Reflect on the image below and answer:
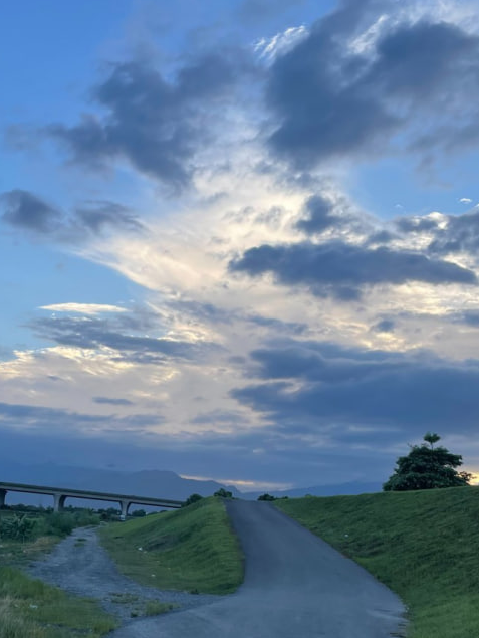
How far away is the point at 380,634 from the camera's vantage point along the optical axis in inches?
758

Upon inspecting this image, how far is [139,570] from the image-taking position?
32.6 metres

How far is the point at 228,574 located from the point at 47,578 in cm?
705

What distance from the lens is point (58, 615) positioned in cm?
1748

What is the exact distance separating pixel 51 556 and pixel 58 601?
18.1m

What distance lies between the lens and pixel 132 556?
131 feet

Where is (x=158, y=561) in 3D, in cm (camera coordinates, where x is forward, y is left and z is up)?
(3840, 404, -1227)

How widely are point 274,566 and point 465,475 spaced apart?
35.9 meters

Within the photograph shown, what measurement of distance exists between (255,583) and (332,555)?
32.3 feet

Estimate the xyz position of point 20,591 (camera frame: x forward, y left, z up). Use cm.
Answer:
(2080, 610, -764)

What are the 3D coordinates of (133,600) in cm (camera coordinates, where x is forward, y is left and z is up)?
(2269, 316, -851)

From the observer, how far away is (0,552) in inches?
1418

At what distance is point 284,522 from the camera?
50.6m

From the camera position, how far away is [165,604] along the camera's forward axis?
22214mm

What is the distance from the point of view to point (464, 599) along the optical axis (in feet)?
77.4

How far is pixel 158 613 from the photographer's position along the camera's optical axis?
20431 mm

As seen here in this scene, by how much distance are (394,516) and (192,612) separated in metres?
25.9
